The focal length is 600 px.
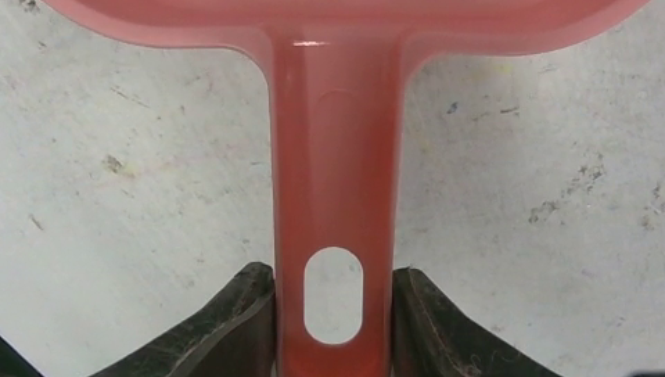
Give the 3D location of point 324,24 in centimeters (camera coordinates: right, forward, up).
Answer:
(-0.1, 11.5, 3.1)

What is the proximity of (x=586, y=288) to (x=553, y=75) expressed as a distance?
0.09 meters

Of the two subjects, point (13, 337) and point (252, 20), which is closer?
point (252, 20)

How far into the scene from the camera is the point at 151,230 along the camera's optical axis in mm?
215

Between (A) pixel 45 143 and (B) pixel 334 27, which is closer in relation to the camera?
(B) pixel 334 27

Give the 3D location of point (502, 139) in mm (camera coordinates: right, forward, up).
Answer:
(52, 185, 15)

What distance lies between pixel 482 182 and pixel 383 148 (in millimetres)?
86

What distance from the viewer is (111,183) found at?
0.20 meters

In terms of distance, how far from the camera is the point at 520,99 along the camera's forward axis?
177 mm

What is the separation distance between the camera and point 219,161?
19.6 centimetres

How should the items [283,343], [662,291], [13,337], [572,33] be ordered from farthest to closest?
[13,337]
[662,291]
[283,343]
[572,33]

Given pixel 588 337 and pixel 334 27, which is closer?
pixel 334 27

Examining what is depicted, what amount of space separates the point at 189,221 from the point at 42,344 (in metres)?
0.10

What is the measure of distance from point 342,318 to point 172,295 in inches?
3.22

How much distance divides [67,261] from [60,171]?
1.66 inches

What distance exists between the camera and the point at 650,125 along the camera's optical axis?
0.590 feet

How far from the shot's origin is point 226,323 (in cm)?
9.8

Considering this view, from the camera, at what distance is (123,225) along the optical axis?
214 mm

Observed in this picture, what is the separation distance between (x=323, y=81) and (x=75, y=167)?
0.393ft

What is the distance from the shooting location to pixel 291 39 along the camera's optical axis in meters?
0.11

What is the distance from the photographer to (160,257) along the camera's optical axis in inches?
8.74

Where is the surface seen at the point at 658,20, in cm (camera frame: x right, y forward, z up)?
(8.9, 16.1, 4.6)

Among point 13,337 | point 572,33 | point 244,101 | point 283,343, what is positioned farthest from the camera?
point 13,337
